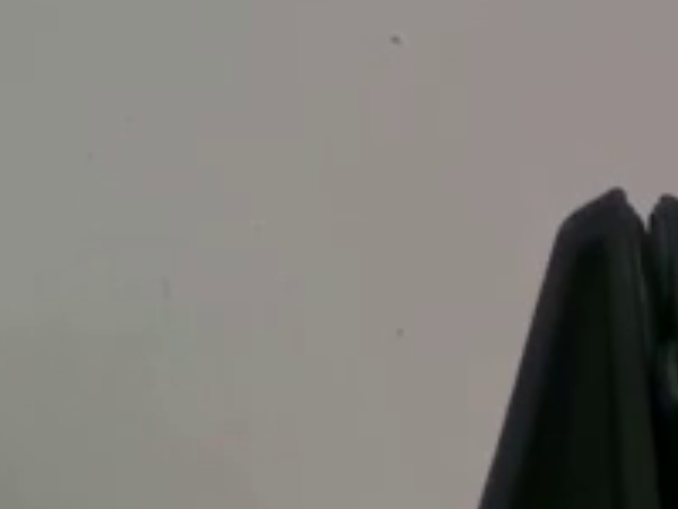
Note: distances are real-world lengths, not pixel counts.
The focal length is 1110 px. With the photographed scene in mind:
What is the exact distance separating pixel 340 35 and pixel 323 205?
91 millimetres

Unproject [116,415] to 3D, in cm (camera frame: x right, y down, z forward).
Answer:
(-6.2, 4.7, 34.1)

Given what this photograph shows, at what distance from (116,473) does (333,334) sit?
73mm

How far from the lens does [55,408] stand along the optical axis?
347 mm

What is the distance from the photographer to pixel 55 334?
36.5 centimetres

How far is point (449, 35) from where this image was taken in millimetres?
436

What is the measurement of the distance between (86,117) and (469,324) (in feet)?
0.566

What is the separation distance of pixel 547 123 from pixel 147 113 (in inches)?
5.77

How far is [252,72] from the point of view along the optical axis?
1.430ft

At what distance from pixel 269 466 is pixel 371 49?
18.3 cm

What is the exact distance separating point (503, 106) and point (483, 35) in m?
0.042

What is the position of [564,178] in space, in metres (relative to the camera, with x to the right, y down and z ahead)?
(0.078, -0.026, 0.378)

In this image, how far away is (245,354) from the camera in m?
0.348

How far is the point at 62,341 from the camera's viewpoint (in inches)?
14.27

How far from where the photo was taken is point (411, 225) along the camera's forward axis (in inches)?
14.70

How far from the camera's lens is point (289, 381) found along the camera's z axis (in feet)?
1.113

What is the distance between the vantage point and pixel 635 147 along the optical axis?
38.3 cm

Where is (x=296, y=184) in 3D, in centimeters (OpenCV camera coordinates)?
(-1.3, -2.4, 39.2)
